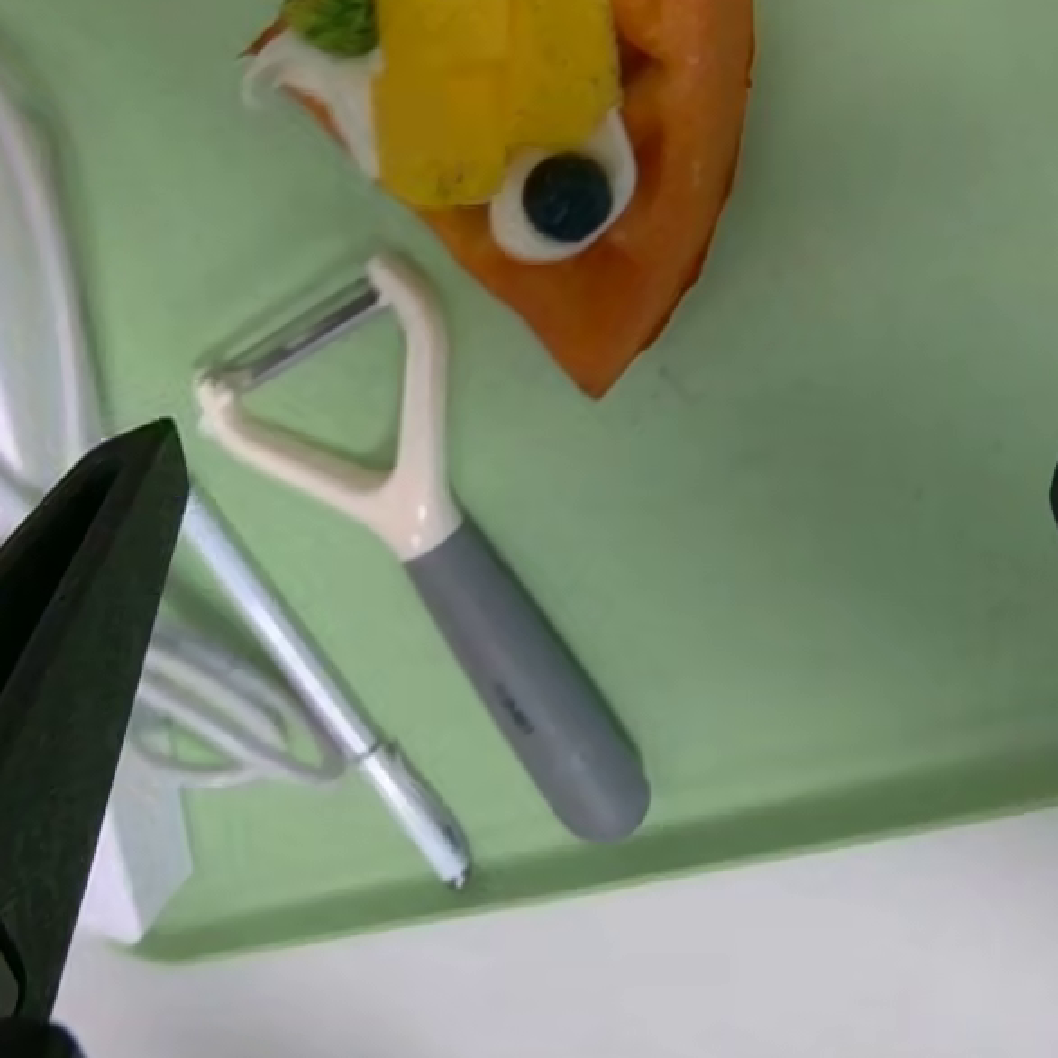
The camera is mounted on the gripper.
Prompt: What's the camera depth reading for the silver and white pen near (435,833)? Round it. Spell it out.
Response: thirty-one centimetres

